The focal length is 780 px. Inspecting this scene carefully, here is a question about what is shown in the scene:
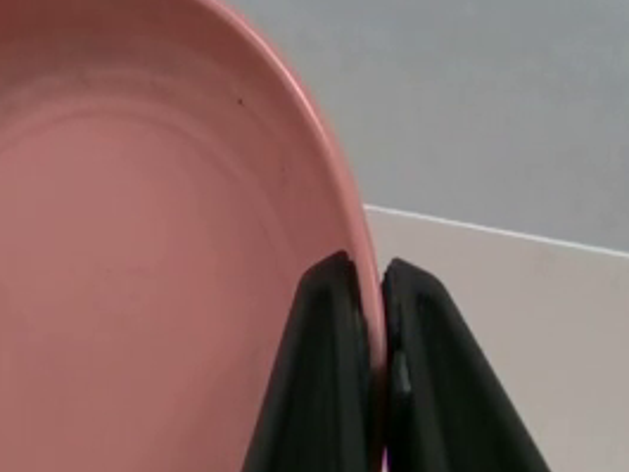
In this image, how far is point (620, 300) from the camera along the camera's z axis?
612 millimetres

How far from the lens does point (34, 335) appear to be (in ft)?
0.534

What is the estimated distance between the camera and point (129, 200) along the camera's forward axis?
0.156 meters

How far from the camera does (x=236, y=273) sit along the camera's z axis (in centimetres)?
14.3

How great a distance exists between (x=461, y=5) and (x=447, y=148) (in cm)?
12.4

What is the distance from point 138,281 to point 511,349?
0.450 m

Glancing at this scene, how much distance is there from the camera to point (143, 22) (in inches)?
5.87

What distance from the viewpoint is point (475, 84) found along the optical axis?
0.667 metres

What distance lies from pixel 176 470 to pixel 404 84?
58.6cm

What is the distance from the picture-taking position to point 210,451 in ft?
0.466

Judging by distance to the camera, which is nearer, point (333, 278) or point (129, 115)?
point (333, 278)

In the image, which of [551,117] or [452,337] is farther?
[551,117]

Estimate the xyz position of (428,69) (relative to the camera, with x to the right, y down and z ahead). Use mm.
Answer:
(97, -141, 679)

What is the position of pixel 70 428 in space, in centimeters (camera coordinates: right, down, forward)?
(-5.1, 4.0, 15.7)

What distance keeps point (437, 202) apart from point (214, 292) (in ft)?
1.975

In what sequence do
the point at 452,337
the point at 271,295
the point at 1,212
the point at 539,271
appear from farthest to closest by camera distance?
1. the point at 539,271
2. the point at 1,212
3. the point at 271,295
4. the point at 452,337

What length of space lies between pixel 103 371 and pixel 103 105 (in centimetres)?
5.4

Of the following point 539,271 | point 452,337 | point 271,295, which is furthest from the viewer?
point 539,271

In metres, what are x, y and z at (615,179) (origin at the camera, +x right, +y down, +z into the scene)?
(0.253, -0.047, 0.656)

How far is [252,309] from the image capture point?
140mm

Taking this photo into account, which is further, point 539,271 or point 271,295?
point 539,271

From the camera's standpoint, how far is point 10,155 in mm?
169

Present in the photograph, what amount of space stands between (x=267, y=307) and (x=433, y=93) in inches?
22.69
